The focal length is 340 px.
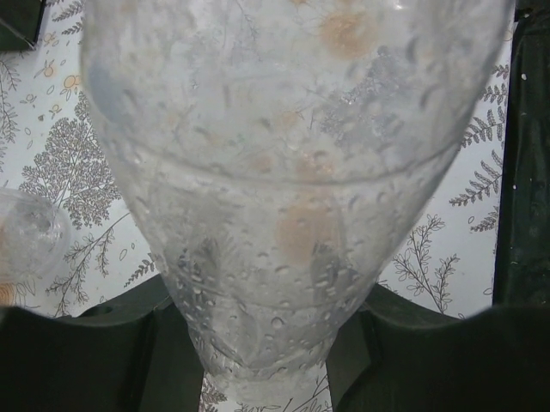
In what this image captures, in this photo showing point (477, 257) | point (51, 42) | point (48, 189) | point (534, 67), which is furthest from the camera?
point (51, 42)

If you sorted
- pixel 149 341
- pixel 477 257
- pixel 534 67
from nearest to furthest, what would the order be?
pixel 149 341, pixel 477 257, pixel 534 67

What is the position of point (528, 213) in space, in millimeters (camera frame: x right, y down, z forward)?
(159, 3, 203)

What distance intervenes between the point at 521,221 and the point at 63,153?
324mm

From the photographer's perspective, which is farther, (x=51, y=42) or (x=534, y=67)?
(x=51, y=42)

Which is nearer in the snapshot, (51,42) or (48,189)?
(48,189)

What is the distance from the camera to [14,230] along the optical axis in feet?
0.834

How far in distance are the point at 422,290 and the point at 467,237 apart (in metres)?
0.043

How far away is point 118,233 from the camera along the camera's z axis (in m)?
0.240

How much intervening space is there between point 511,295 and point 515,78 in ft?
0.463

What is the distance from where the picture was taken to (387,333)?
0.063m

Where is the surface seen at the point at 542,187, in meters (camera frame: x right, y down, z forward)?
(0.169, -0.013, 0.205)

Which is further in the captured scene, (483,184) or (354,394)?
(483,184)

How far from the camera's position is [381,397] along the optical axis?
6.8 cm

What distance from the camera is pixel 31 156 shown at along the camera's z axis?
0.870ft

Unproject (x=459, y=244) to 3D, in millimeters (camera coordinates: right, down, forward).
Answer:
(116, 21, 203)

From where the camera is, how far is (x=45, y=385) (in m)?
0.042

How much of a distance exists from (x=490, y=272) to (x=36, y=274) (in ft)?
1.002

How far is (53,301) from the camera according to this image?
0.782 feet

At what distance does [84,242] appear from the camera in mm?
243

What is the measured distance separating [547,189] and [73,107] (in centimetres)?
34.1

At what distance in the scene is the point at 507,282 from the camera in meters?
0.198

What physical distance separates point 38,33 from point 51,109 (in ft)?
0.248
